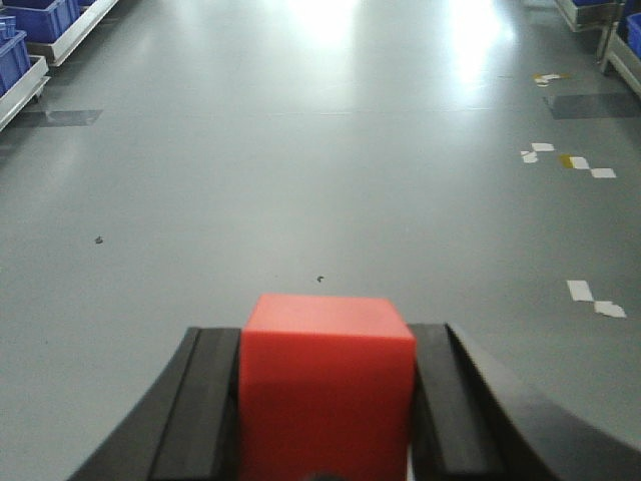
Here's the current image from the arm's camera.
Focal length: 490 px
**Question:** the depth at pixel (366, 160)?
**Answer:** approx. 5.9 ft

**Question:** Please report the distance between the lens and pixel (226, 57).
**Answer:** approx. 8.3 ft

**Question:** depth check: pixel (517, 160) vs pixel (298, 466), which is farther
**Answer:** pixel (517, 160)

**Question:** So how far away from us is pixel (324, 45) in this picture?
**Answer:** approx. 8.4 ft

